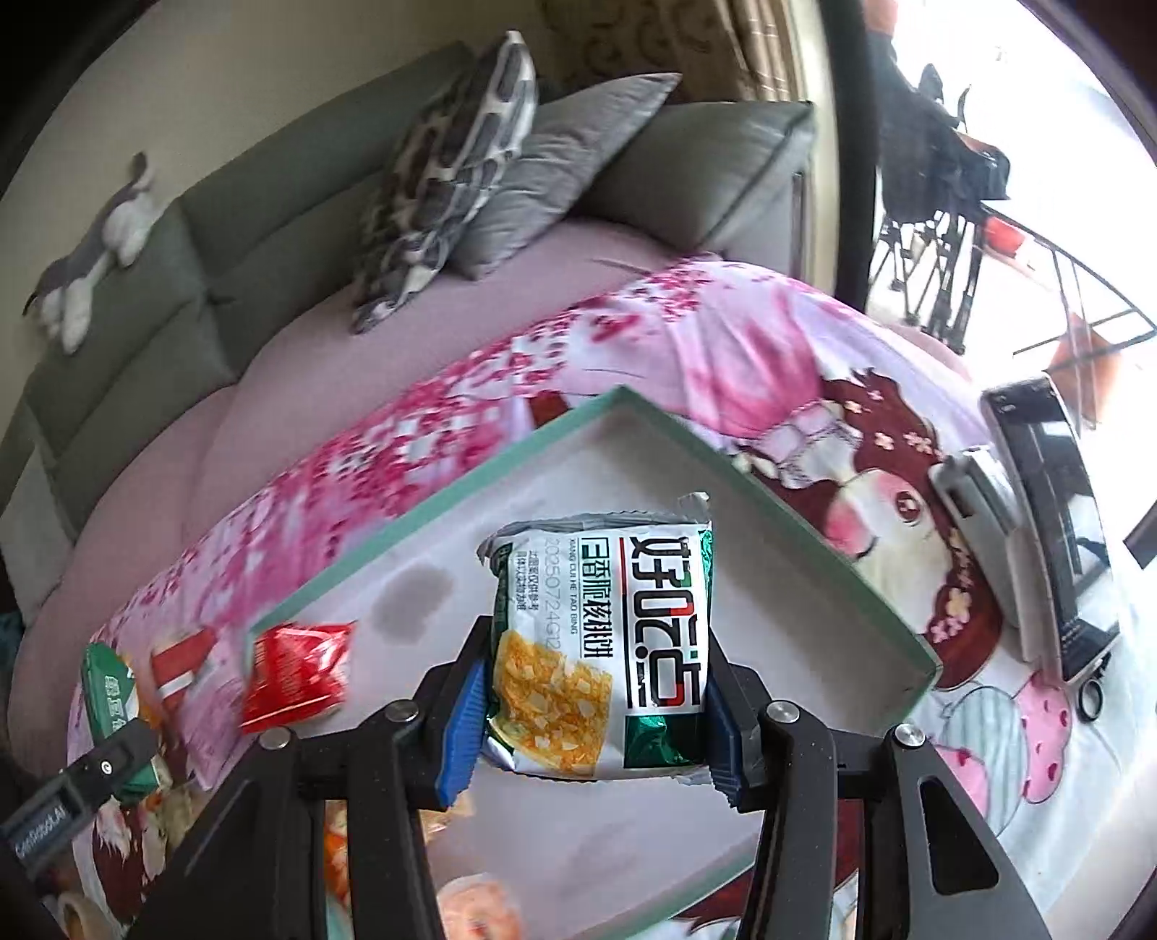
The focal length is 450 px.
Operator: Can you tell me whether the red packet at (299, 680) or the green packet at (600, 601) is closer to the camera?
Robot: Weighing the red packet at (299, 680) against the green packet at (600, 601) for camera distance, the nearer is the green packet.
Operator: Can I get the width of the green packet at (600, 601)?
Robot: Width-wise, the green packet at (600, 601) comes in at 47 mm.
